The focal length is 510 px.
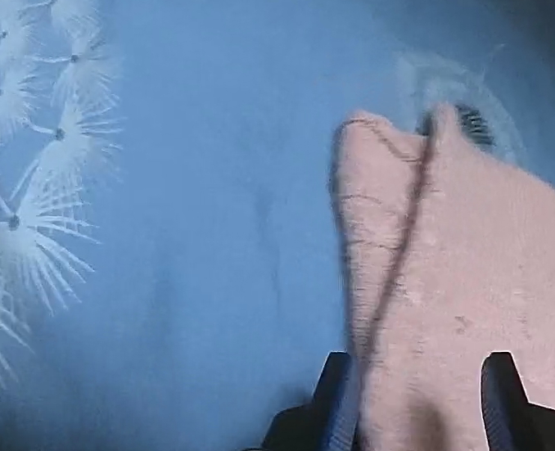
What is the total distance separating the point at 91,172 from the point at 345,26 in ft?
0.608

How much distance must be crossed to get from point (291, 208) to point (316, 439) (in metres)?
0.115

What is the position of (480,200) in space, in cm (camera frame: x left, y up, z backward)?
(-9.6, 1.2, -22.4)

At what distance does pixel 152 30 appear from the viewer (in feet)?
0.654

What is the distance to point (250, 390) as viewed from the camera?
0.484 feet

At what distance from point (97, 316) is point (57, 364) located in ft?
0.063

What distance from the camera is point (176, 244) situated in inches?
6.31

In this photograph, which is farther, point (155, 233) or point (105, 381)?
point (155, 233)

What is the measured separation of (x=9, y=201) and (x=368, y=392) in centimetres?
12.3

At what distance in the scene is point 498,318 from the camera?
18.8cm

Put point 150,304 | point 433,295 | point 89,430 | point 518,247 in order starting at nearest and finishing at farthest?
point 89,430 < point 150,304 < point 433,295 < point 518,247

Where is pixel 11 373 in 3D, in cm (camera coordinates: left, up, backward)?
(7.1, -3.6, -11.3)

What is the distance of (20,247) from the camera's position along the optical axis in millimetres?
130

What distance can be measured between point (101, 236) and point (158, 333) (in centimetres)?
3.4

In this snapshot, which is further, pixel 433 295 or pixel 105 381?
pixel 433 295

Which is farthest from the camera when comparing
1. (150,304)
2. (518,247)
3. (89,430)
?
(518,247)

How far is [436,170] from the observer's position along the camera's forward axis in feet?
0.706

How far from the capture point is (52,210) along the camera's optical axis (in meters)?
0.142

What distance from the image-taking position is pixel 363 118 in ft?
0.731

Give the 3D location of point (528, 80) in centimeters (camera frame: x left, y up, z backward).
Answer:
(-22.1, 13.5, -40.1)

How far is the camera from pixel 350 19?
285 mm

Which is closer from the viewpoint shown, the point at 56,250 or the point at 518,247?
the point at 56,250

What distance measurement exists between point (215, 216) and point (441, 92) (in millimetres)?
194
